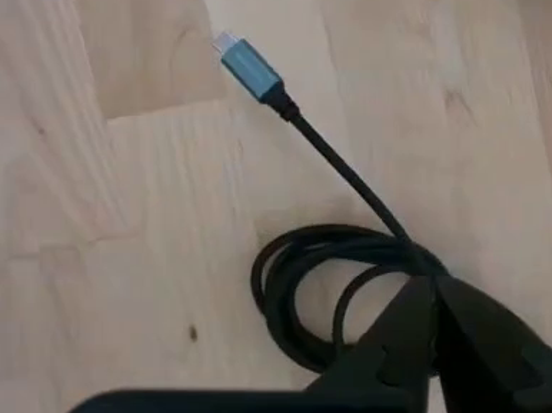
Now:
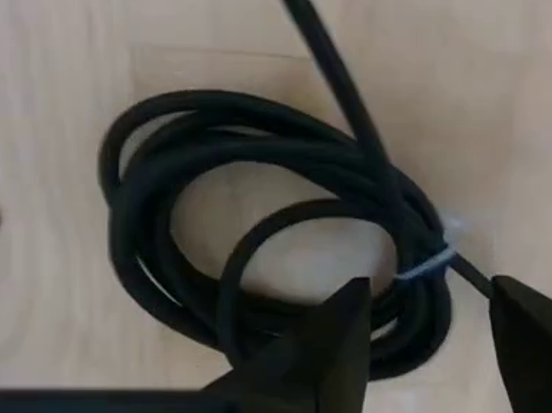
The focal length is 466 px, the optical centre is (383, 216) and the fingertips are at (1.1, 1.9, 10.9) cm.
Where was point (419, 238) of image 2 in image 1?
[432, 273]
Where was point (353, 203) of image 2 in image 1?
[388, 265]
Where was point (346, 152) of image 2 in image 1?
[381, 240]
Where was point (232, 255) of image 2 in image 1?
[332, 317]
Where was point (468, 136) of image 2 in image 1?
[444, 213]
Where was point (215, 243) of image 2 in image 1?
[319, 317]
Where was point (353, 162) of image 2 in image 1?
[385, 240]
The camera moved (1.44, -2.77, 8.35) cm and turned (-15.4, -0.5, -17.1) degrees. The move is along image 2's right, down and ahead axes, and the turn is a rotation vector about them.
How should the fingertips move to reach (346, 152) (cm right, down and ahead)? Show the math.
Match in image 1: (381, 240)
Lens distortion: small
Without the rotation = (381, 240) rotated by (15.4, 0.5, 17.1) degrees = (397, 114)
Parallax in x = 397 - 346 = 51 px
Pixels from centre = 397 - 383 = 14 px
Depth = (focal length * move right - pixels from centre * move ahead) / parallax = (466 * 1.44 - 14 * 8.35) / 51 = (671.04 - 116.9) / 51 = 554.14 / 51 = 10.9 cm
Right of the camera = (x - centre x) * depth / focal length = (346 - 383) * 10.9 / 466 = -0.9 cm
Down from the camera = (y - centre y) * depth / focal length = (152 - 216) * 10.9 / 466 = -1.5 cm
From the fingertips = (right, down, depth) - fingertips = (-0.9, -1.5, 10.9) - (1.1, 1.9, 10.9) = (-2.0, -3.4, 0.0) cm
Between the fingers? no
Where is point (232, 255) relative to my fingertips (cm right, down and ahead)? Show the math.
Match in image 1: (332, 317)
Lens distortion: small
Without the rotation = (332, 317) rotated by (15.4, 0.5, 17.1) degrees = (328, 174)
Parallax in x = 328 - 232 = 96 px
Pixels from centre = 328 - 383 = -55 px
Depth = (focal length * move right - pixels from centre * move ahead) / parallax = (466 * 1.44 - (-55) * 8.35) / 96 = (671.04 - (-459.25)) / 96 = 1130.29 / 96 = 11.8 cm
Right of the camera = (x - centre x) * depth / focal length = (232 - 383) * 11.8 / 466 = -3.8 cm
Down from the camera = (y - centre y) * depth / focal length = (255 - 216) * 11.8 / 466 = 1.0 cm
From the fingertips = (right, down, depth) - fingertips = (-3.8, 1.0, 11.8) - (1.1, 1.9, 10.9) = (-4.9, -0.9, 0.9) cm
Between the fingers? maybe
